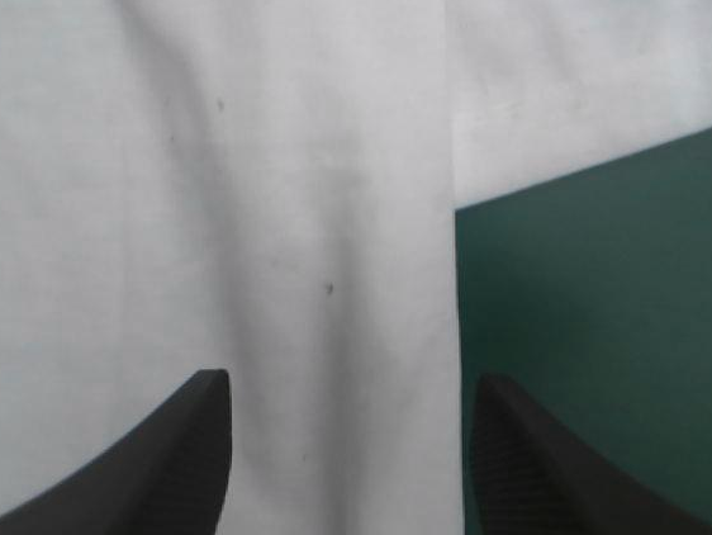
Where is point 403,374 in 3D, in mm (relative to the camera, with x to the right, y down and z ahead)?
(13, 30, 175)

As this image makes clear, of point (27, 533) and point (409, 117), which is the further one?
point (409, 117)

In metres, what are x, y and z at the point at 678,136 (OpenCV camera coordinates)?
(0.084, -0.034, 0.165)

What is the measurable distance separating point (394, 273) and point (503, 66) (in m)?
0.06

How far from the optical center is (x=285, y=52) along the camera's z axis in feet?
0.57

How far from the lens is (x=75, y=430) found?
7.42 inches

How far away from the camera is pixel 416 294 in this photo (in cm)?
17.6

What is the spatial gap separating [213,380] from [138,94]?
0.342 feet

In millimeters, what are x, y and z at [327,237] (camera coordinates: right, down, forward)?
(-8, -8, 177)

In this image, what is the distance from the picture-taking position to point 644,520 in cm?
7.4

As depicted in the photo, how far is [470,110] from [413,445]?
0.09m

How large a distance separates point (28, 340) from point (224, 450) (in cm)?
10.3

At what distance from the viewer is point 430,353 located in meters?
0.18

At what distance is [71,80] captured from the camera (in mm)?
180

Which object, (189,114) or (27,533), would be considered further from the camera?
(189,114)

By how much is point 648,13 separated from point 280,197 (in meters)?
0.11

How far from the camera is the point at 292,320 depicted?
0.592 ft

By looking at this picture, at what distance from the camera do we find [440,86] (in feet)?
0.56

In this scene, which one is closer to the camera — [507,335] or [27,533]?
[27,533]

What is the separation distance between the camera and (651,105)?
0.17m

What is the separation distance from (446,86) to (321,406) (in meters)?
0.10
